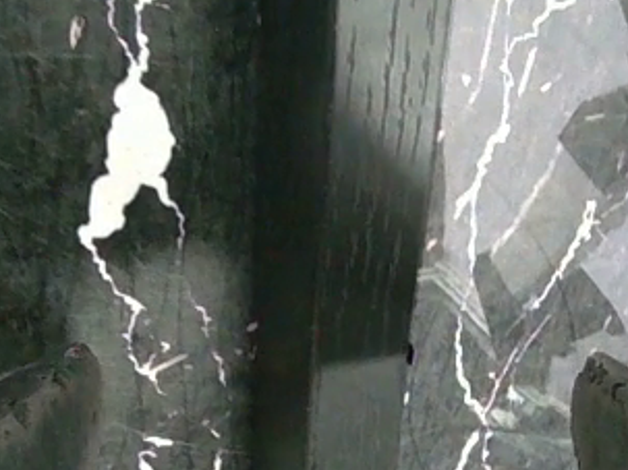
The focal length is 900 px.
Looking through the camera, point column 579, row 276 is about 199 mm away.
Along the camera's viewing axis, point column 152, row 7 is 134 mm out.
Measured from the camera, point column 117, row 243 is 151 mm away.
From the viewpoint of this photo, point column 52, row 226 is 145 mm away.
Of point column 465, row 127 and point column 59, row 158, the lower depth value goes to point column 59, row 158.
